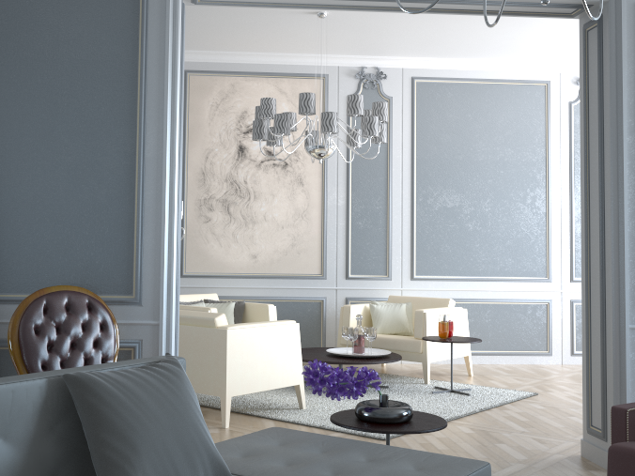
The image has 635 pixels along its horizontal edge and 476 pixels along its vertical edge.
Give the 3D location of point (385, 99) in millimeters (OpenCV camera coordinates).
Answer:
(614, -1252, 7556)

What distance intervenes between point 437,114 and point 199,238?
2.43 metres

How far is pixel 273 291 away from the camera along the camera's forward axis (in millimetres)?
7381

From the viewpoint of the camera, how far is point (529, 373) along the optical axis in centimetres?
714

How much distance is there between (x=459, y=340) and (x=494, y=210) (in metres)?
2.10

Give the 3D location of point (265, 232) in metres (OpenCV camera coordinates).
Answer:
(-0.46, -0.05, 7.38)

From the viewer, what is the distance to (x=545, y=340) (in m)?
7.72

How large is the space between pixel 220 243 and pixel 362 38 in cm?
214

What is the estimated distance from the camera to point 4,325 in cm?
356

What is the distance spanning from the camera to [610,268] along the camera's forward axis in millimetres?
3989

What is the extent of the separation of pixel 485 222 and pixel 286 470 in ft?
18.3

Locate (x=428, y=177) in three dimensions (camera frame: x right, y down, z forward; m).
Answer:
(1.00, -0.55, 7.59)

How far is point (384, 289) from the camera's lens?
24.7 feet

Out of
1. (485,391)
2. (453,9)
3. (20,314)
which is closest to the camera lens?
(20,314)

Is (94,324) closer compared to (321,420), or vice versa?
(94,324)

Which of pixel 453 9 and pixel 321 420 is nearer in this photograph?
pixel 453 9

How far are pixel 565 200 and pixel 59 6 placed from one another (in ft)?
17.8

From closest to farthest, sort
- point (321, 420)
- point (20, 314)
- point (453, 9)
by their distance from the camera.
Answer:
point (20, 314) < point (453, 9) < point (321, 420)

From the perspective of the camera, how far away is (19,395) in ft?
6.29

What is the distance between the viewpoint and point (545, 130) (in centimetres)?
775

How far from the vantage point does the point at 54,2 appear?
3.61 meters

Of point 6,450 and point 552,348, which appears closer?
point 6,450

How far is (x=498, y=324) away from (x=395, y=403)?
4797 millimetres
